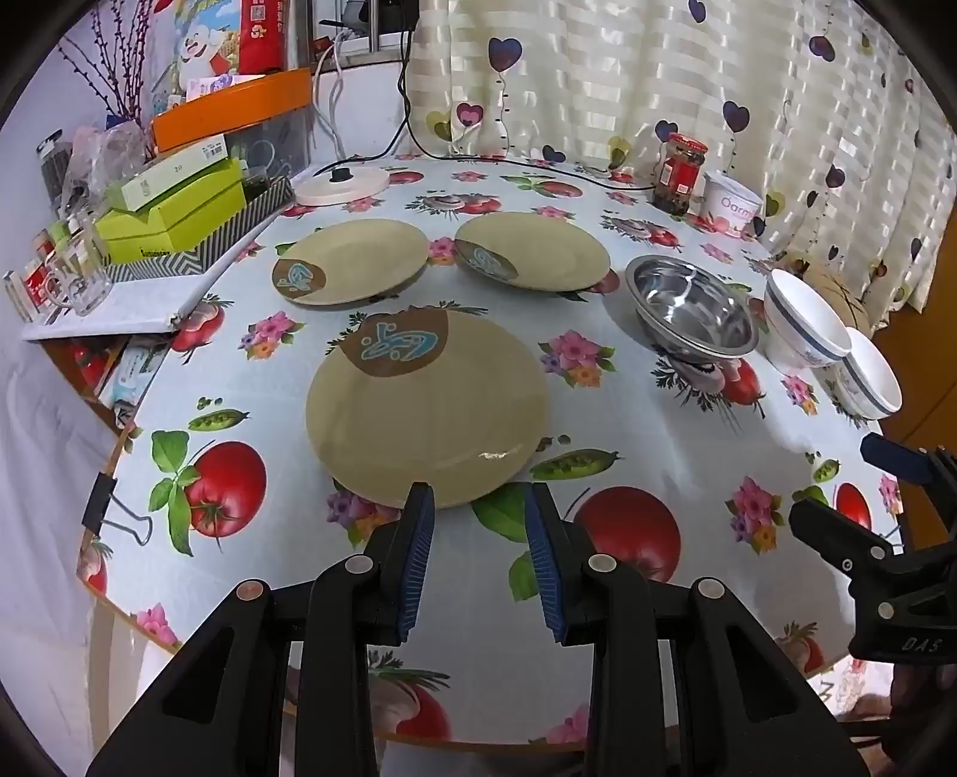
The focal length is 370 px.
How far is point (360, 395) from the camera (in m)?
0.23
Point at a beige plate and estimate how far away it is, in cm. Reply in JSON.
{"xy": [430, 395], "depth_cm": 23.1}
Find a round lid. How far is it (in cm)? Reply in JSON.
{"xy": [692, 144], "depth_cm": 37.1}
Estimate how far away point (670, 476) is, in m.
0.20
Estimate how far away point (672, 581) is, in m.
0.17
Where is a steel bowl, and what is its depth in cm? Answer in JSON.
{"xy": [689, 314], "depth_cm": 29.7}
